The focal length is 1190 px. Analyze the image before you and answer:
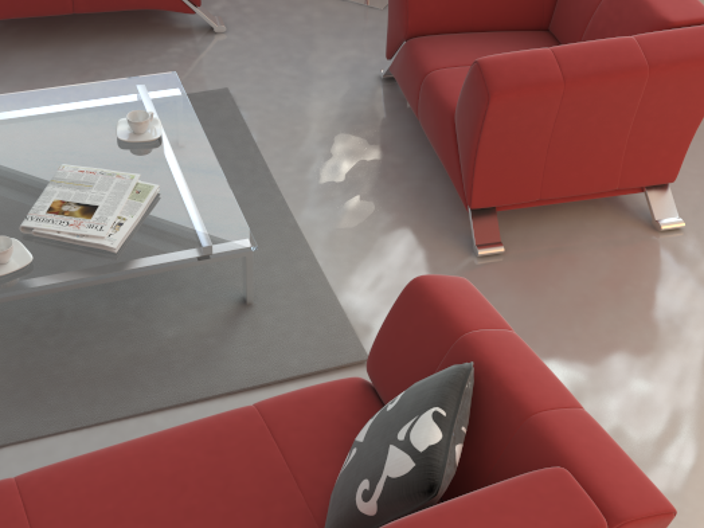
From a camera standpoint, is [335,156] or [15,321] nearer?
[15,321]

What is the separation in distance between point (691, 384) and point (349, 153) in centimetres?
163

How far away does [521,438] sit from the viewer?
2604 mm

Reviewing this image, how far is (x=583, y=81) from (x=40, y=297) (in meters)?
1.90

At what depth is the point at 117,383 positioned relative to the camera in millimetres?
3623

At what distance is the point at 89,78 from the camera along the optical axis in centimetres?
499

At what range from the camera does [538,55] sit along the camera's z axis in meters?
3.90

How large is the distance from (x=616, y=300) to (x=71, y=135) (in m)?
1.94

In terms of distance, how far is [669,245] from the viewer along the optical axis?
168 inches

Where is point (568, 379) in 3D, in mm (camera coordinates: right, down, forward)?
(681, 362, 3712)

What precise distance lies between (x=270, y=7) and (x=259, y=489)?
3213mm

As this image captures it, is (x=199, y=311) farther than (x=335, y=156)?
No

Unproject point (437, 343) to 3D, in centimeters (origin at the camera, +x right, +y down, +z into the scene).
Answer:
(21, 19, 288)

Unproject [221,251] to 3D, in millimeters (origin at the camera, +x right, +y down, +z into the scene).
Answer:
(-398, -38, 3673)

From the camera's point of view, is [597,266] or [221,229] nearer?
[221,229]

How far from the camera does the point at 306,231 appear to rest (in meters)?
4.25

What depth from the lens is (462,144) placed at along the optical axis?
160 inches

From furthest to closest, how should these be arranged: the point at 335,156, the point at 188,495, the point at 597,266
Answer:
1. the point at 335,156
2. the point at 597,266
3. the point at 188,495

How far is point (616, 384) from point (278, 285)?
1.15 m

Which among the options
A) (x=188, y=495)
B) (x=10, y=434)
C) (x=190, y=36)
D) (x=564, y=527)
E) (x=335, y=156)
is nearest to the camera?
(x=564, y=527)

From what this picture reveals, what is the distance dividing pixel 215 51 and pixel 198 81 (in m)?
0.26

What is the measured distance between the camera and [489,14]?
4.64 meters

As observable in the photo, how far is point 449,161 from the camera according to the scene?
4240 millimetres
